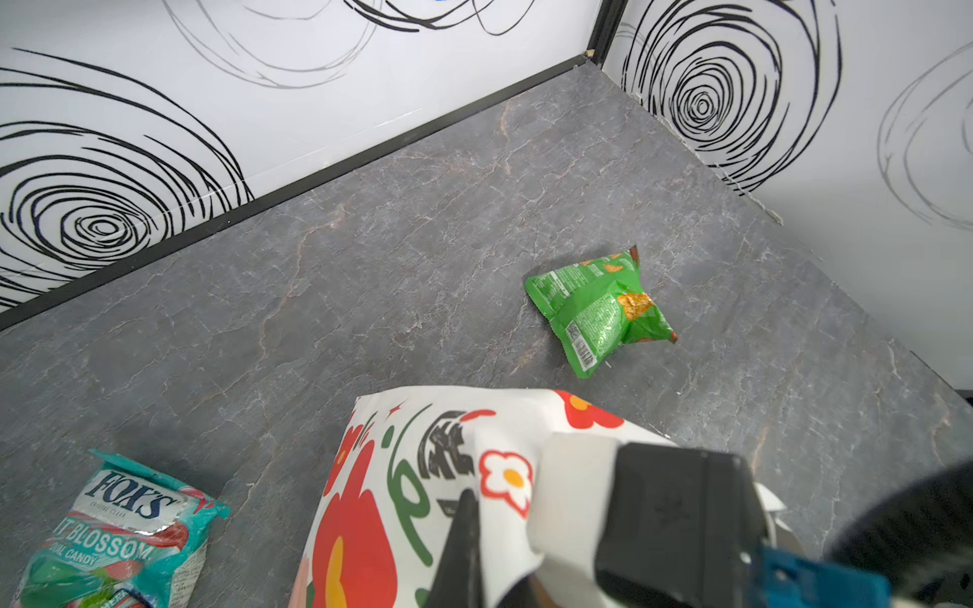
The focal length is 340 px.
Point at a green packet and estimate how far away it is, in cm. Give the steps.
Location: (596, 305)
Edges: (552, 329), (645, 292)
Apparent size = sqrt((645 - 552)^2 + (329 - 292)^2) = 100 px
Real size: about 10.0 cm
Distance from the camera = focal length * real size / apparent size = 340 * 10.0 / 100 = 34.0 cm
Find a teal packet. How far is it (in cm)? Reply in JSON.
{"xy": [123, 554], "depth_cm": 23.5}
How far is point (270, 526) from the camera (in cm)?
29.8
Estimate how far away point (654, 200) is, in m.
0.485
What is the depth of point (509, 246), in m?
0.433
